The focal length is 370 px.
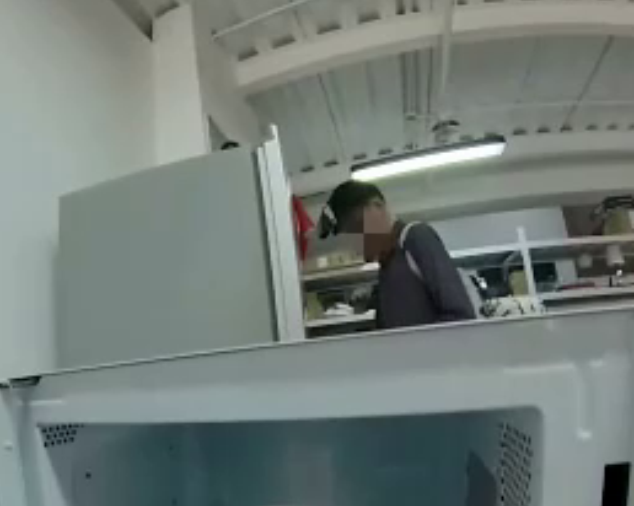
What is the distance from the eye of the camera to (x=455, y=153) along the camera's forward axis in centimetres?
269.8

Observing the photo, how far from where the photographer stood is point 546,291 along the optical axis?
9.819 ft

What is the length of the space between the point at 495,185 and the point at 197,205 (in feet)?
10.807

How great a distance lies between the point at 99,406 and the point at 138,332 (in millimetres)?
540

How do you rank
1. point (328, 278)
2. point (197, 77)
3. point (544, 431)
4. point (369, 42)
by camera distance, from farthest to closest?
point (328, 278), point (369, 42), point (197, 77), point (544, 431)

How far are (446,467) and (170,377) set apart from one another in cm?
29.0

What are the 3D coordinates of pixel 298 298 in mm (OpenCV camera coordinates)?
(-30, 77, 651)

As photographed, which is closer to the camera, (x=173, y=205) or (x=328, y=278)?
(x=173, y=205)

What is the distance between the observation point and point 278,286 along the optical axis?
2.161 feet

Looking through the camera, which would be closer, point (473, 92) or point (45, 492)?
point (45, 492)

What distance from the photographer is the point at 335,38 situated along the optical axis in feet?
6.895

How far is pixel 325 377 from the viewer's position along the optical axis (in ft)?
0.456

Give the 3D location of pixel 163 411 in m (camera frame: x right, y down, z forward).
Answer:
(-0.069, 0.071, 0.149)

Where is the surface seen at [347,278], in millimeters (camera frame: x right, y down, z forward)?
(269, 217, 3354)

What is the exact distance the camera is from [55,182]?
0.869 meters

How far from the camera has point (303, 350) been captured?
0.143 metres

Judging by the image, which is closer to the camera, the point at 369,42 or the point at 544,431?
the point at 544,431

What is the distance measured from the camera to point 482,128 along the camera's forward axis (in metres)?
3.139

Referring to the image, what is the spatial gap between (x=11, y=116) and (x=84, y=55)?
512mm

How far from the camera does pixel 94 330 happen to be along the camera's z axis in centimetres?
64.2

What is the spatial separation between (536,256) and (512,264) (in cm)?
20.4

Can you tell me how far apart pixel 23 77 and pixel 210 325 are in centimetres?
89.5

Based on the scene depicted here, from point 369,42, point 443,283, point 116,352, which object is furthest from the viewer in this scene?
point 369,42
